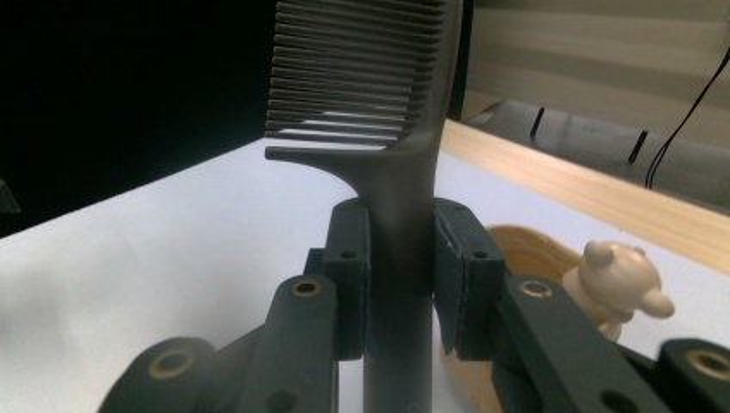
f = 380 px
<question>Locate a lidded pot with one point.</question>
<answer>not in frame</answer>
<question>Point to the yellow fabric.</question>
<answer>no yellow fabric visible</answer>
